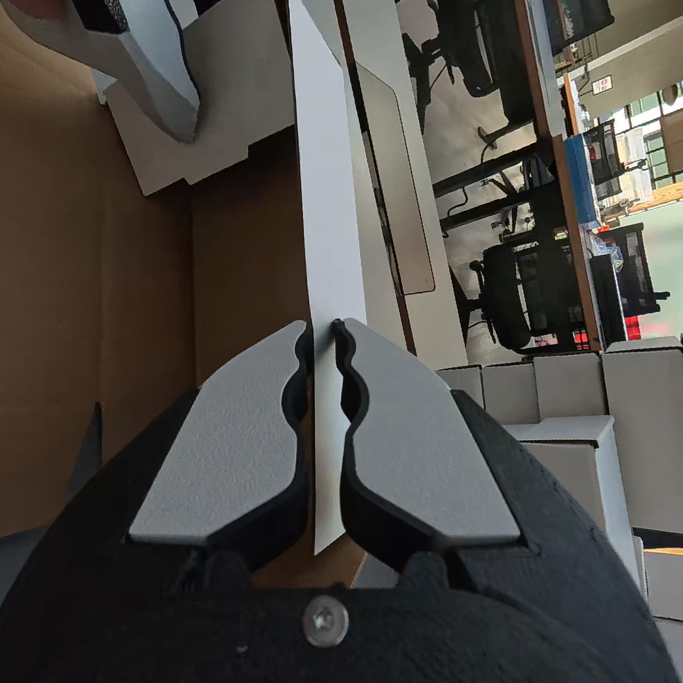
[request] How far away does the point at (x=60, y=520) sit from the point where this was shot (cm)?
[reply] Maybe 6.3 cm.
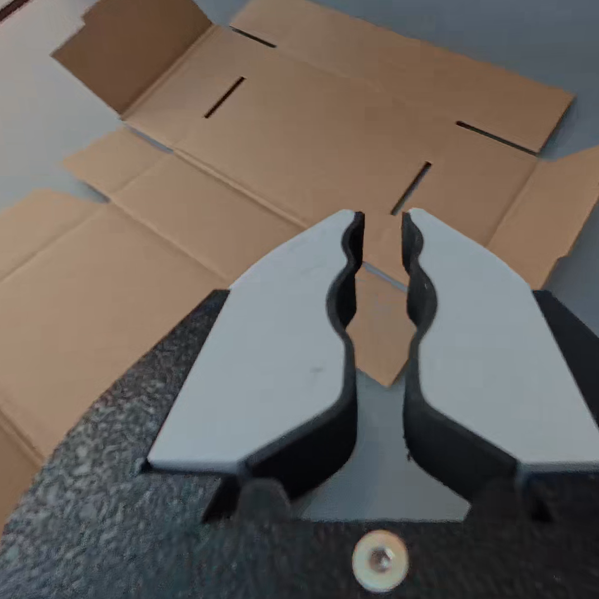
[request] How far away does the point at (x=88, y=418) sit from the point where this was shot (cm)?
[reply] Maybe 7.8 cm.
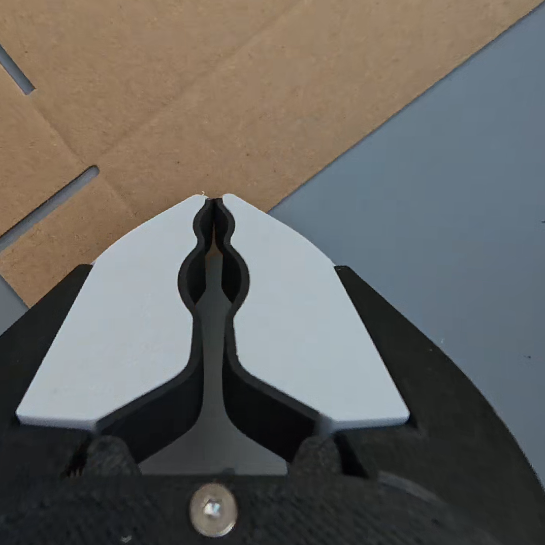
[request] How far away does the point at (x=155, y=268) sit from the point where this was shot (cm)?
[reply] Maybe 9.2 cm.
